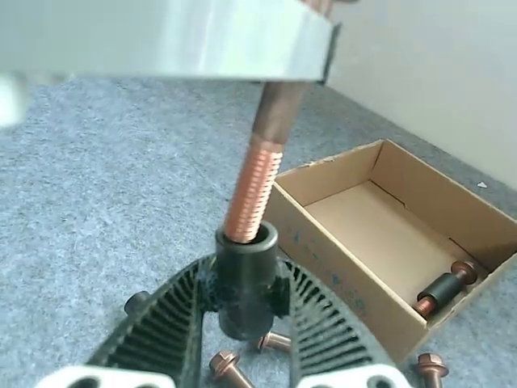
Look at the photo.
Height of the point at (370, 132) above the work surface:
0 cm
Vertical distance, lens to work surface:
22 cm
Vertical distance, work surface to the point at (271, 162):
17 cm
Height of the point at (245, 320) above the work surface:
13 cm
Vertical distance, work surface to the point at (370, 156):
4 cm
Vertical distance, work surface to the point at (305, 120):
0 cm
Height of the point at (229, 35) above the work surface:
21 cm
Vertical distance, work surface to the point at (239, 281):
14 cm
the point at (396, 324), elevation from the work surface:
4 cm
